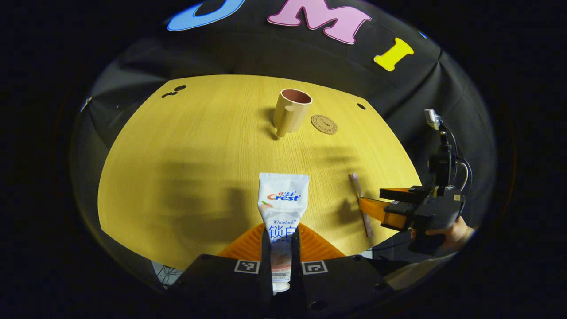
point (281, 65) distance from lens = 45.8 cm
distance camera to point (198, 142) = 27.0 cm
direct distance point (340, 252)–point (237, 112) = 39.1 cm
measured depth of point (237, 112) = 34.7 cm
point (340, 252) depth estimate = 7.9 cm
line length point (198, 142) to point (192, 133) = 4.1 cm
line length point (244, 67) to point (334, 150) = 52.5 cm
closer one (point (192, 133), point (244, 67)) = point (192, 133)
